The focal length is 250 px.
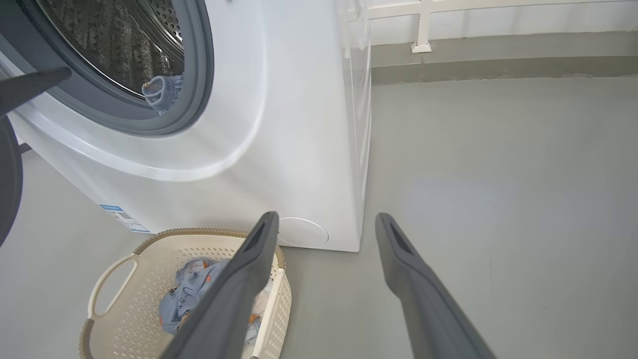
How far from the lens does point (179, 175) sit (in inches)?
15.50

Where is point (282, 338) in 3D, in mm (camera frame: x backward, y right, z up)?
(-378, -56, -246)

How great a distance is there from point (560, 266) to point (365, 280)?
0.326 metres

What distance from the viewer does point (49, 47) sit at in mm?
312

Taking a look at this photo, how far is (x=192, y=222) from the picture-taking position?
494mm

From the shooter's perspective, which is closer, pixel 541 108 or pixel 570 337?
pixel 570 337

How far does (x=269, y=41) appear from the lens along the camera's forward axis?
211 mm

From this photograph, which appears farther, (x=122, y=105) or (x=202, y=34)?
(x=122, y=105)

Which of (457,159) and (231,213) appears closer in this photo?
(231,213)

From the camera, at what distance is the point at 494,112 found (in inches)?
27.91

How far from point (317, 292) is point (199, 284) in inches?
7.91

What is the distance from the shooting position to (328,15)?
0.189 meters

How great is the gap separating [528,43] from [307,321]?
3.718 ft

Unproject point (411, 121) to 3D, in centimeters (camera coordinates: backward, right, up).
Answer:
(-74.3, 27.8, 17.4)

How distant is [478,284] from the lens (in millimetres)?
402

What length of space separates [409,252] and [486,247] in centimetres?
46.3

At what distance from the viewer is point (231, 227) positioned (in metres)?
0.477
